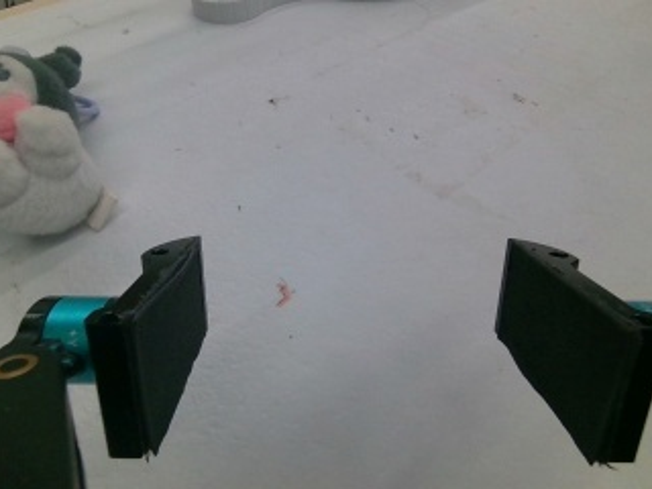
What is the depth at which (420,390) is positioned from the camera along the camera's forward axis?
0.503 feet

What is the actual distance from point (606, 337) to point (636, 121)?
235 millimetres

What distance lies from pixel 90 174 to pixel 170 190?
0.038 m

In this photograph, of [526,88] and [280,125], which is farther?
[526,88]

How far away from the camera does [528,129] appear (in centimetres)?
24.6

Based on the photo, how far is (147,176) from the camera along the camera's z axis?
0.223 m

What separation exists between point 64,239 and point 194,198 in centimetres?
6.1

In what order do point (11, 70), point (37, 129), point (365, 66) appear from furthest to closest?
point (365, 66)
point (11, 70)
point (37, 129)

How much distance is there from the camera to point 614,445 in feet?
0.234

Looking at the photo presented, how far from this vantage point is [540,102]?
0.262 m

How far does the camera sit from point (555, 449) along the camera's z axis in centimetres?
14.2

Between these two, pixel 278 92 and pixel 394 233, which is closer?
pixel 394 233

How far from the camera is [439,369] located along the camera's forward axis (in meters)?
0.158

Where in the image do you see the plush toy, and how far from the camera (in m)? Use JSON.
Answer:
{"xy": [9, 143], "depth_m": 0.166}

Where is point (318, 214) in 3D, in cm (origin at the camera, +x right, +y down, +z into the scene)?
(-0.3, -1.4, 20.5)

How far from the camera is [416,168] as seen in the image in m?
0.226

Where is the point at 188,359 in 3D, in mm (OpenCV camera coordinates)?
(-28, 24, 89)

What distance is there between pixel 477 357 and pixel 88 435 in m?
0.133
